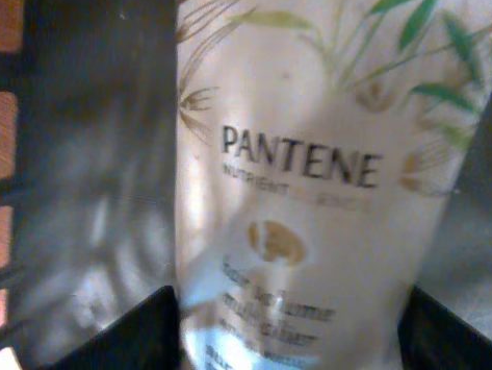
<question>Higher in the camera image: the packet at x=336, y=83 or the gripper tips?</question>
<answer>the packet at x=336, y=83</answer>
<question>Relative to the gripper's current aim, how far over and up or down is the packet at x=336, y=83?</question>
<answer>0.9 cm to the right, then 6.2 cm up</answer>
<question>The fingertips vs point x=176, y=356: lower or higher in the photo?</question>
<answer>higher</answer>
